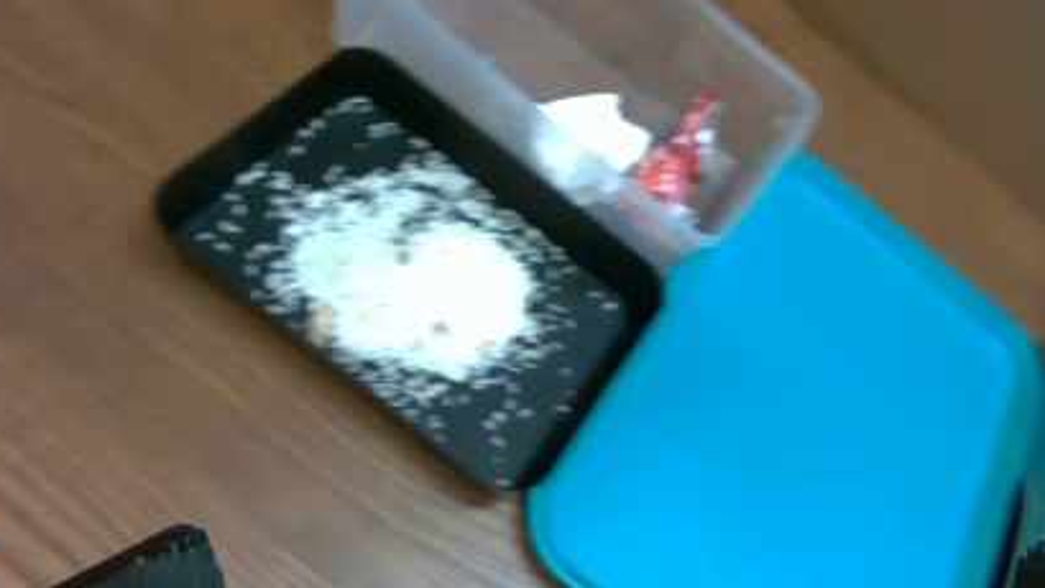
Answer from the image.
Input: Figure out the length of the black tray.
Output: I'd put the black tray at 10.8 inches.
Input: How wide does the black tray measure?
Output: Just about 7.1 inches.
